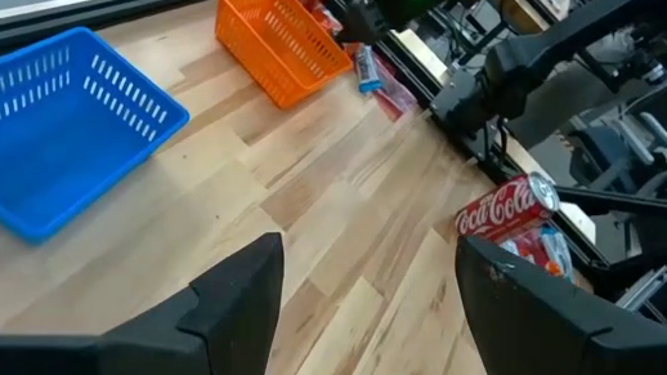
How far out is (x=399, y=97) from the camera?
65.1 centimetres

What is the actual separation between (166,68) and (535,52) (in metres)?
0.47

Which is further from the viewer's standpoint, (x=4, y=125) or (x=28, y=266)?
(x=4, y=125)

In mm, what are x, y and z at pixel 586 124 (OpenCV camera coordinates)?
(1389, -346, 2258)

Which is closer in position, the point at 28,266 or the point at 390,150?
the point at 28,266

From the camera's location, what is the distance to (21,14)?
1.168 ft

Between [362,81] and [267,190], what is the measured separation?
10.43 inches

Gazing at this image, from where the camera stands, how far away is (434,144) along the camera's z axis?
2.143ft

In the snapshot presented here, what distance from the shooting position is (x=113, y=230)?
1.078ft

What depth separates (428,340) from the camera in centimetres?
44.8

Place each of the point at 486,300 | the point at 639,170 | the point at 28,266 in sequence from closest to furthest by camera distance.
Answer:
the point at 486,300, the point at 28,266, the point at 639,170

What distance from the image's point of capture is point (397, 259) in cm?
48.4

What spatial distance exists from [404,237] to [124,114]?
0.33 m

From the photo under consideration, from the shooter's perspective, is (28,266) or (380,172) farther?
(380,172)

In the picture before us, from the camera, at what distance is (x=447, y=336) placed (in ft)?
1.53

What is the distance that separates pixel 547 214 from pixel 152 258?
1.409 feet

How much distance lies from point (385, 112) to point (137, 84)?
14.48 inches

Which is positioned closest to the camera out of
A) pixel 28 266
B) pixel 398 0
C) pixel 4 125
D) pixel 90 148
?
pixel 28 266

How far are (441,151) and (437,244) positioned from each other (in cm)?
17.9

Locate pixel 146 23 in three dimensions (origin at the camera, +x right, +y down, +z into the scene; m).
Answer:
(-0.204, -0.178, 0.451)

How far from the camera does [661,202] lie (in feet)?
1.96

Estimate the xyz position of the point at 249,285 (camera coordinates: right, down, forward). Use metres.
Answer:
(-0.015, 0.018, 0.077)

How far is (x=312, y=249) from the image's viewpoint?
16.77 inches
